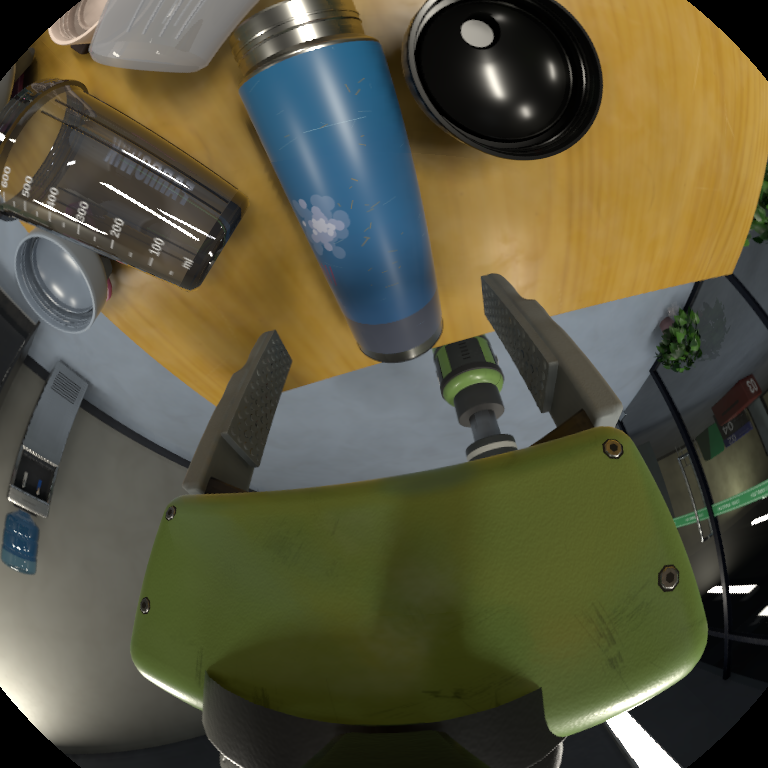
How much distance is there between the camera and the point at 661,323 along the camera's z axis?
1.337 m

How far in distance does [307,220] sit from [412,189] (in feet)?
0.176

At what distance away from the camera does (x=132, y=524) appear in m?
1.573

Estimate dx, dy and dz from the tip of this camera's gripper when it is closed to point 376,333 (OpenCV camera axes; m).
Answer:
(-0.002, 0.000, 0.042)

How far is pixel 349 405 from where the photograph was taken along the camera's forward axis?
5.883ft

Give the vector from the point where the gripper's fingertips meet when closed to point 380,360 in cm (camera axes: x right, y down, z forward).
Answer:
(0.0, 1.5, 6.8)

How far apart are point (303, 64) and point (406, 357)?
0.181 m

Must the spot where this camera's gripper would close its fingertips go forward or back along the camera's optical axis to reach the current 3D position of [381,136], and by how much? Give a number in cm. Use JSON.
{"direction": "back", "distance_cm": 5.0}

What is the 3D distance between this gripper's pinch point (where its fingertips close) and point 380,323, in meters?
0.033

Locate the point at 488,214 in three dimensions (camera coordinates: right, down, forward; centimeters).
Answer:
(7.6, -12.4, 18.2)

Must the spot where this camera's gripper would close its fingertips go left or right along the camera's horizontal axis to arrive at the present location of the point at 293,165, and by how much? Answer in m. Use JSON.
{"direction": "left", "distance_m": 0.036}

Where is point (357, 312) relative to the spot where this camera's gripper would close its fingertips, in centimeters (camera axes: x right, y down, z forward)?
(-1.3, -1.1, 3.0)

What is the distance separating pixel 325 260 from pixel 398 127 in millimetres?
79

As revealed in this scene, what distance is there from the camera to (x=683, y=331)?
3.676 ft

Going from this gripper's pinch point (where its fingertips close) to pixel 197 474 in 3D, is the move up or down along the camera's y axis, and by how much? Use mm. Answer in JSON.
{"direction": "down", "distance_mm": 61}

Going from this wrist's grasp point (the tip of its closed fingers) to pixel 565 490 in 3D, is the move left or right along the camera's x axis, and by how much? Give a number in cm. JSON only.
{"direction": "right", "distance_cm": 3.1}

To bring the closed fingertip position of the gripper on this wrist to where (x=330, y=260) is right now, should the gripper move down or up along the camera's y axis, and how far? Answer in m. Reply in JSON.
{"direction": "up", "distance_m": 0.033}

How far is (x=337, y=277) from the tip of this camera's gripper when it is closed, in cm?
3.7

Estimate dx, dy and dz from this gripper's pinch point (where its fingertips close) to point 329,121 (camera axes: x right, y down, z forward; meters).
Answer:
(-0.019, -0.070, -0.062)

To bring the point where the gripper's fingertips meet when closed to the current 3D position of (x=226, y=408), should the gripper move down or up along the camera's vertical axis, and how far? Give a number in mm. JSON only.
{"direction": "down", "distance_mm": 41}
